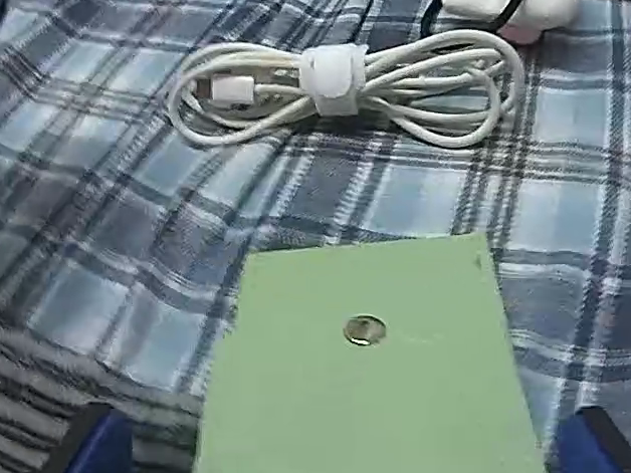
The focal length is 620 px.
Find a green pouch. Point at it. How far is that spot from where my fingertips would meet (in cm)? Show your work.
Where the fingertips would meet: pixel (343, 414), depth ≈ 12.9 cm
Green pouch: pixel (367, 427), depth ≈ 12.0 cm
Ahead = object depth - fingertip depth = 12.0 - 12.9 = -0.9 cm
Right of the fingertips ≈ 0.5 cm
Down from the fingertips ≈ 0.0 cm
Distance = sqrt(ahead^2 + right^2 + down^2) = sqrt((-0.9)^2 + 0.5^2 + 0.0^2) = 1.0 cm
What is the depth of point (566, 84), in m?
0.202
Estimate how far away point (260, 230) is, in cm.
18.9
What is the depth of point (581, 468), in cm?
9.5
